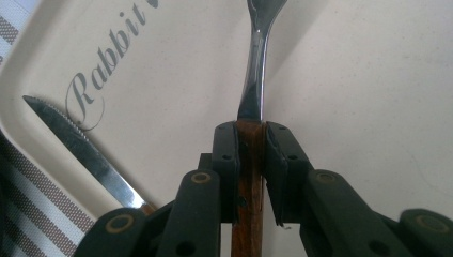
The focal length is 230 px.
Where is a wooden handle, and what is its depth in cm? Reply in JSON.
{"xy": [247, 228], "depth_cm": 9.6}
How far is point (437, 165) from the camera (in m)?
0.116
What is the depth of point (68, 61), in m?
0.148
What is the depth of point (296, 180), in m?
0.075
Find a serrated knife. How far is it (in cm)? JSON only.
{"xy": [63, 127], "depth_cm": 14.8}
